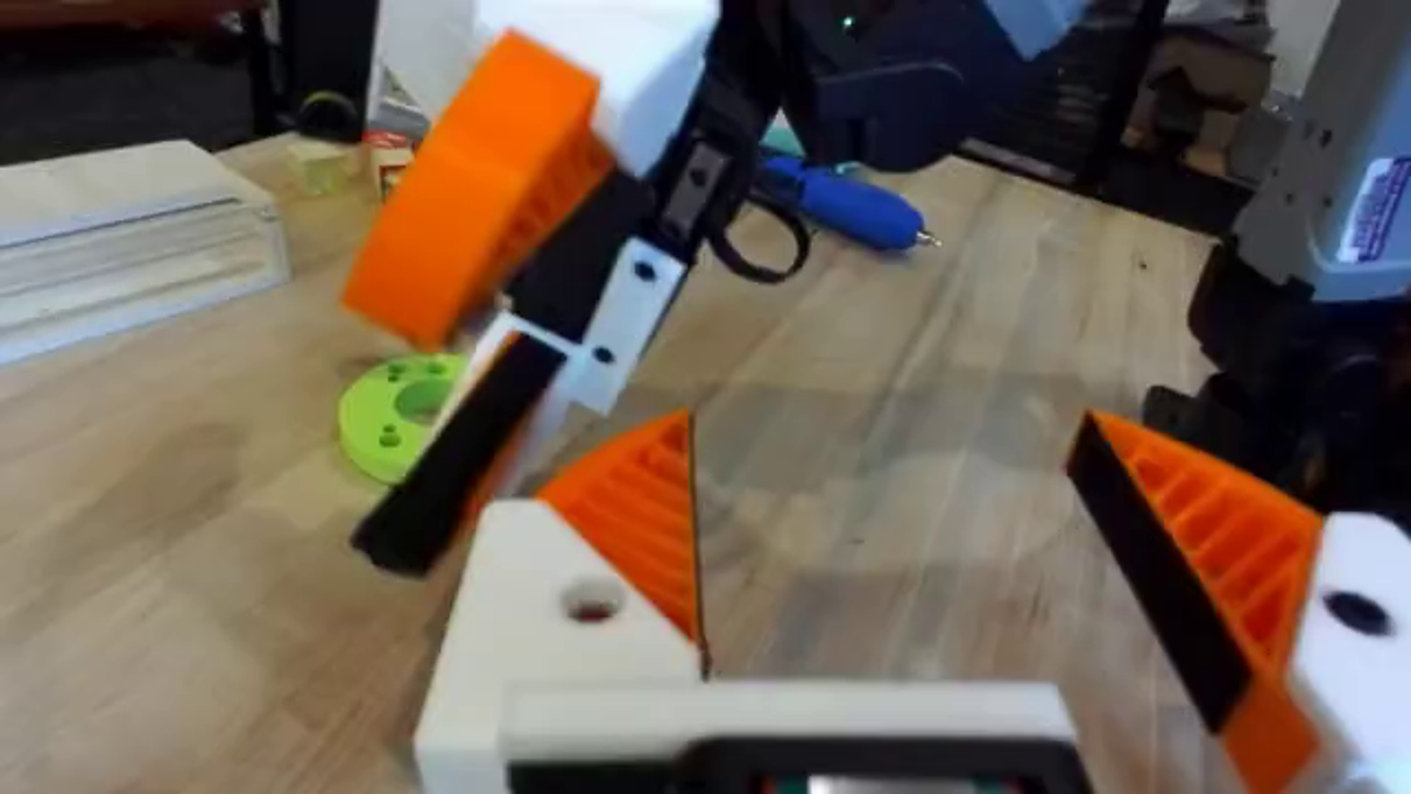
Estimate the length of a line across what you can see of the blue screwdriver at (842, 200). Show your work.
Real size ≈ 4.7 cm
Edges: (831, 229), (853, 176)
Size in pixels = √((853 − 831)² + (229 − 176)²) = 57 px
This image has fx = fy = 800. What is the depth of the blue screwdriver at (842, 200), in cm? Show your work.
Depth = focal length × real size ÷ size in pixels = 800 × 4.7 ÷ 57 = 66.0 cm
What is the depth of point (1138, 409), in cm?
54.4
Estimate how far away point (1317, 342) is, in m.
0.371
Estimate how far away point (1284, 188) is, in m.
0.367
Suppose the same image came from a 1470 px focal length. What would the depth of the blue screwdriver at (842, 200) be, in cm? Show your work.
Depth = focal length × real size ÷ size in pixels = 1470 × 4.7 ÷ 57 = 121.2 cm
